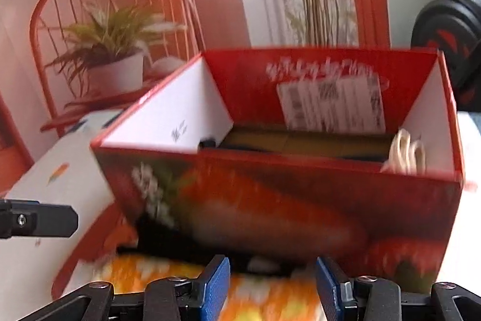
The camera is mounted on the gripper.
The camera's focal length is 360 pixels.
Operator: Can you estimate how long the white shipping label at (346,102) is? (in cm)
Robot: 12.9 cm.
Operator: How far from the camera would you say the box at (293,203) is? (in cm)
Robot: 25.1 cm.
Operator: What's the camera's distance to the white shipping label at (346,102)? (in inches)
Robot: 16.8 in.
